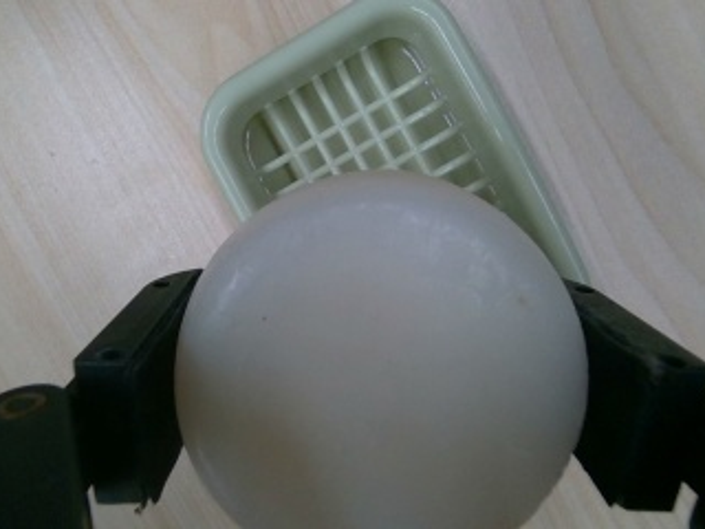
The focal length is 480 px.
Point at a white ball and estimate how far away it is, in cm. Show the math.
Pixel: (380, 371)
Edges: (179, 350), (582, 350)
Apparent size = 582 - 179 = 403 px
Real size ≈ 6.3 cm
Depth = focal length × real size / apparent size = 480 × 6.3 / 403 = 7.5 cm
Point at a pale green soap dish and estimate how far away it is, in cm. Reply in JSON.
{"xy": [371, 95], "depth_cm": 15.7}
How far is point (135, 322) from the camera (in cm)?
7.7
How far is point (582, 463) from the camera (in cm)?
8.0
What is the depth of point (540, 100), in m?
0.168
